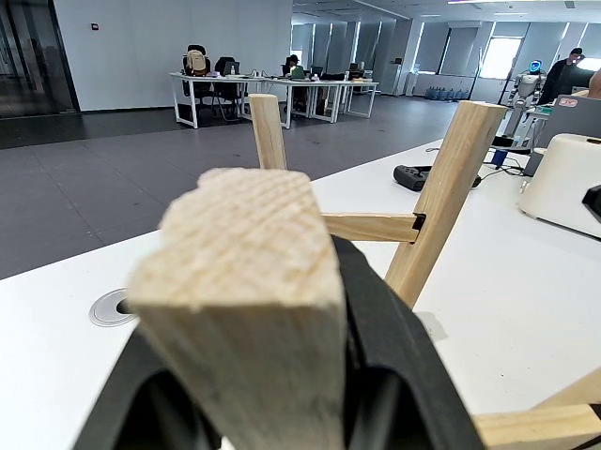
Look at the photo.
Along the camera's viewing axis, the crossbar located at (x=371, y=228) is 0.20 meters out.
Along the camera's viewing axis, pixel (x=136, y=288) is 0.05 meters out.
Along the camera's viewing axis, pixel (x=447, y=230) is 0.20 meters out.
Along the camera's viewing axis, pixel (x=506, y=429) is 0.14 meters out.
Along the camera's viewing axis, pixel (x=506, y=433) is 0.13 meters out.
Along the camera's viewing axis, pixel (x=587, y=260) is 0.46 meters out.
